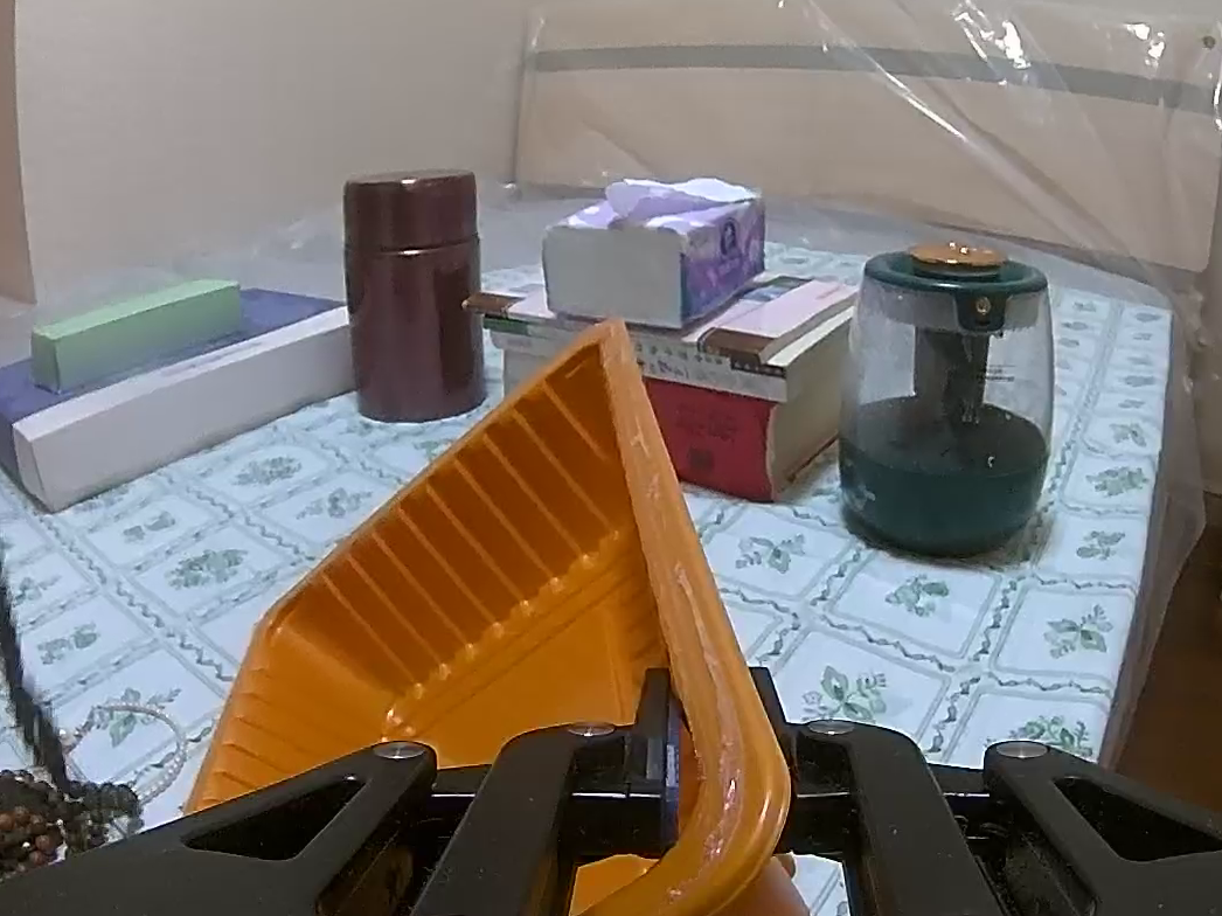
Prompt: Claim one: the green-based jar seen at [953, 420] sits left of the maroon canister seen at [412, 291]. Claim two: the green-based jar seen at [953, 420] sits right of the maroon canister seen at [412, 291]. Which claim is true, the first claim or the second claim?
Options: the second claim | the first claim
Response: the second claim

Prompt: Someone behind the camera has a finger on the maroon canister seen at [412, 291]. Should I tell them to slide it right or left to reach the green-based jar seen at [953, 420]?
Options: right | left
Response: right

